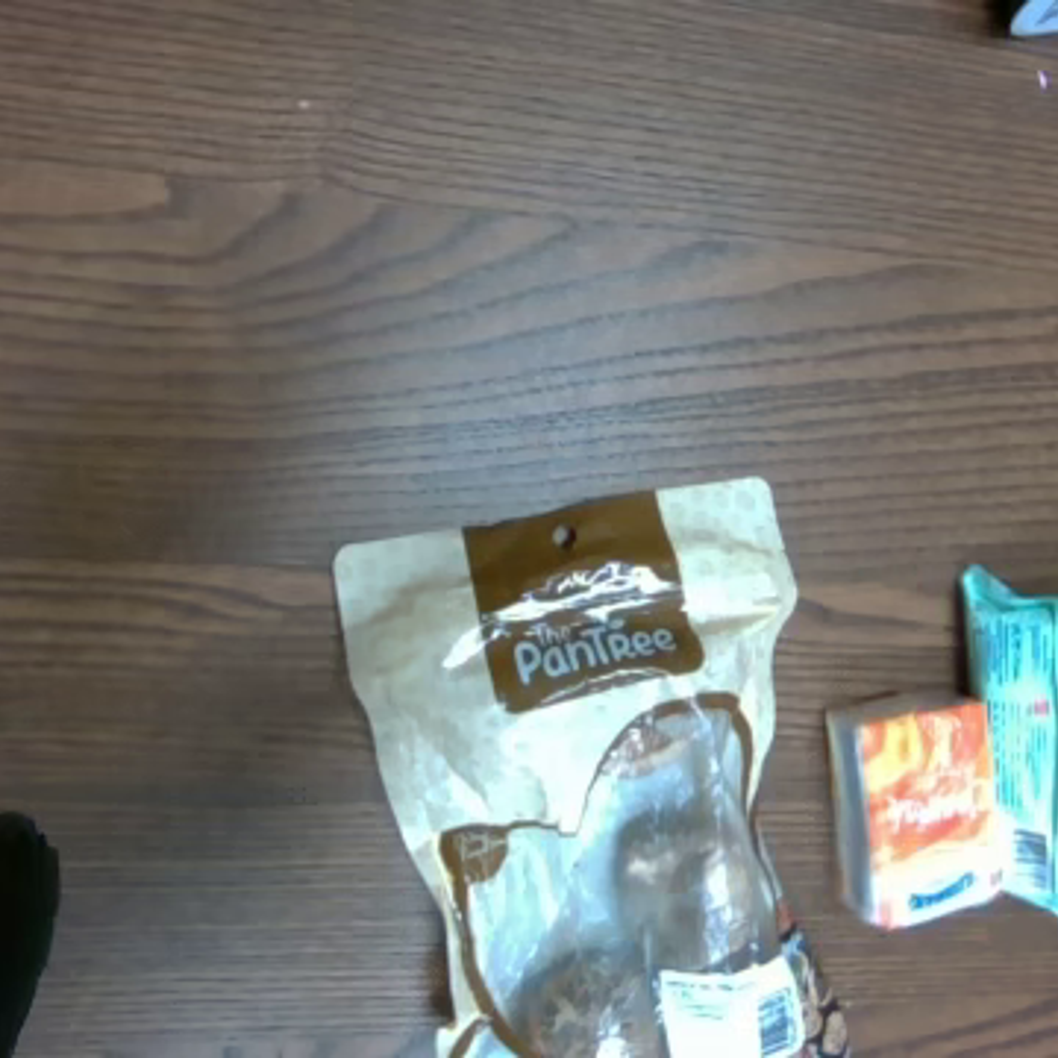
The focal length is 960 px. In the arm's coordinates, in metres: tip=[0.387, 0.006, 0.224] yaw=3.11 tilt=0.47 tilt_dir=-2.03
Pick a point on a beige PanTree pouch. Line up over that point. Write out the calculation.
Beige PanTree pouch: pixel (556, 633)
Going straight down, the gripper lands at: (405, 614)
Offset right in the picture: about 0.047 m
Offset up in the picture: about -0.007 m
Picture right, in the arm's axes = (cos(yaw), sin(yaw)) = (cos(3.11), sin(3.11)) = (-1.000, 0.032)
Picture up, in the arm's axes = (-sin(yaw), cos(yaw)) = (-0.032, -1.000)
Move = offset right * picture right + offset up * picture up = 0.047 * (-1.000, 0.032) + (-0.007) * (-0.032, -1.000) = (-0.047, 0.009) m
New position = tip + move = (0.387, 0.006) + (-0.047, 0.009) = (0.340, 0.015) m
Length of the move = sqrt((-0.047)^2 + 0.009^2) = 0.048 m
Lined up already (within 0.02 m)? 0.048 >= 0.02, so no
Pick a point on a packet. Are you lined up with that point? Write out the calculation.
Packet: pixel (924, 839)
Going straight down, the gripper lands at: (405, 614)
Offset right in the picture: about 0.180 m
Offset up in the picture: about -0.081 m
Picture right, in the arm's axes = (cos(yaw), sin(yaw)) = (cos(3.11), sin(3.11)) = (-1.000, 0.032)
Picture up, in the arm's axes = (-sin(yaw), cos(yaw)) = (-0.032, -1.000)
Move = offset right * picture right + offset up * picture up = 0.180 * (-1.000, 0.032) + (-0.081) * (-0.032, -1.000) = (-0.177, 0.087) m
New position = tip + move = (0.387, 0.006) + (-0.177, 0.087) = (0.210, 0.093) m
Length of the move = sqrt((-0.177)^2 + 0.087^2) = 0.197 m
Lined up (within 0.02 m)? 0.197 >= 0.02, so no
